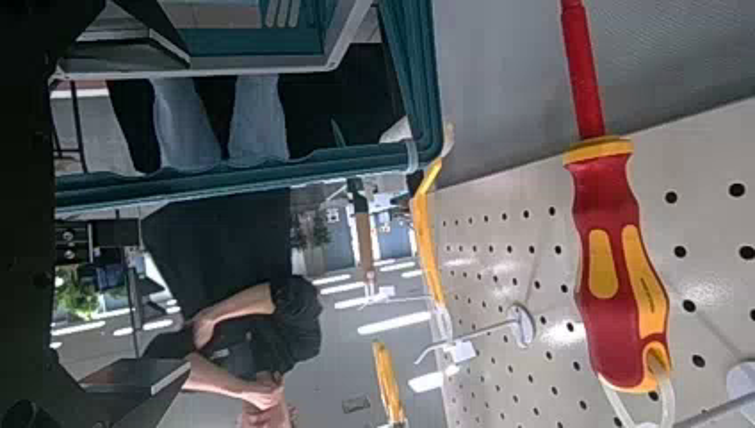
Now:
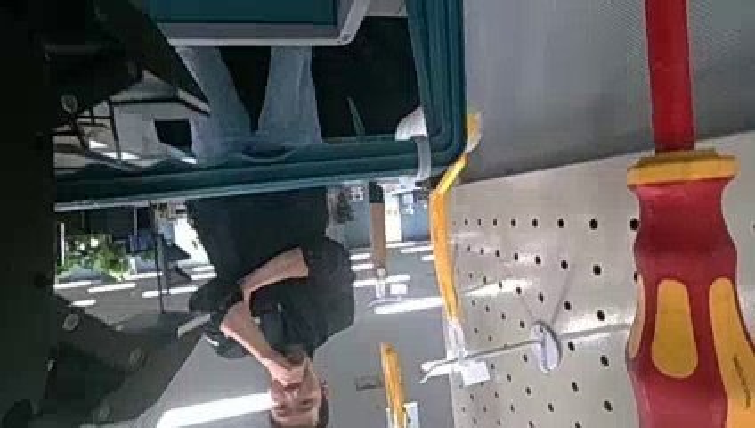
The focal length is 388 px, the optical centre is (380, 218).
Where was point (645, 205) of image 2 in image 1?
[576, 179]
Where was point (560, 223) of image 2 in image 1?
[525, 214]
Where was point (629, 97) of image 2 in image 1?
[572, 104]
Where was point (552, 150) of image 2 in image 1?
[515, 154]
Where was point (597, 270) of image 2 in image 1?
[558, 250]
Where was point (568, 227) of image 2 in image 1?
[532, 216]
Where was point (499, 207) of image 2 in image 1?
[473, 206]
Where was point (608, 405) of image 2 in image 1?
[576, 365]
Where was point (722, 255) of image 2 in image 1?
[628, 209]
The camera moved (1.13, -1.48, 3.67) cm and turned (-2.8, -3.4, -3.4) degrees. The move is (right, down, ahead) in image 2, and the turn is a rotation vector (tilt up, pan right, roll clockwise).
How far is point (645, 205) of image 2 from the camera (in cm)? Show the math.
In image 1: (576, 179)
Lens distortion: small
Without the rotation = (576, 179) rotated by (2.8, 3.4, 3.4) degrees = (610, 171)
Shift in x = 610 − 645 = -35 px
Pixels from centre = 610 − 380 = 230 px
Depth = (focal length × move right − pixels from centre × move ahead) ÷ shift = (388 × 1.13 − 230 × 3.67) ÷ (-35) = (438.44 − 844.1) ÷ (-35) = -405.66 ÷ (-35) = 11.6 cm
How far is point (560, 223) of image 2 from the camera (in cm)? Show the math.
In image 1: (525, 214)
Lens distortion: small
Without the rotation = (525, 214) rotated by (2.8, 3.4, 3.4) degrees = (553, 204)
Shift in y = 204 − 223 = -19 px
Pixels from centre = 204 − 218 = -14 px
Depth = (focal length × move down − pixels from centre × move ahead) ÷ shift = (388 × (-1.48) − (-14) × 3.67) ÷ (-19) = (-574.24 − (-51.38)) ÷ (-19) = -522.86 ÷ (-19) = 27.5 cm
